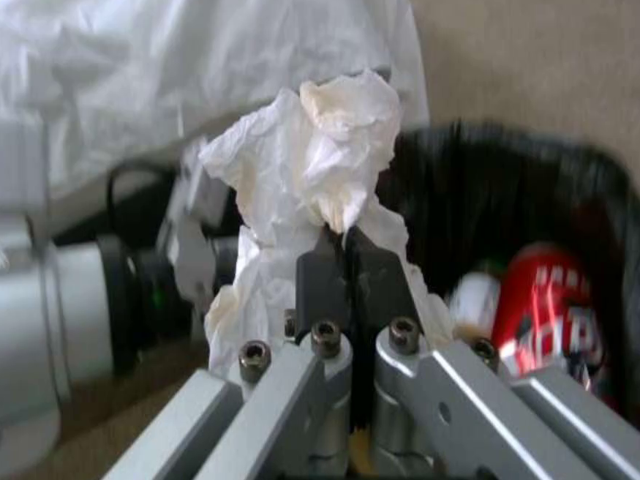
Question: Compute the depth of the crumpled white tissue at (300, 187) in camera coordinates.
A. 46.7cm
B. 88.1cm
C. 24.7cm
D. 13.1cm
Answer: D. 13.1cm

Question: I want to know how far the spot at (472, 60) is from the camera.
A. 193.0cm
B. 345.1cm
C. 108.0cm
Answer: C. 108.0cm

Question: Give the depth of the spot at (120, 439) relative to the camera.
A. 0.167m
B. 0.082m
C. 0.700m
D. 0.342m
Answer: C. 0.700m

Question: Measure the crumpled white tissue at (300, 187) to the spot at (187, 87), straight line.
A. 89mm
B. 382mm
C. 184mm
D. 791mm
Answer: B. 382mm

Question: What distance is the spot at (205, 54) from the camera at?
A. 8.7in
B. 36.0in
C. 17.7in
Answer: C. 17.7in

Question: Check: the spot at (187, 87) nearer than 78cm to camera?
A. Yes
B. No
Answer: A. Yes

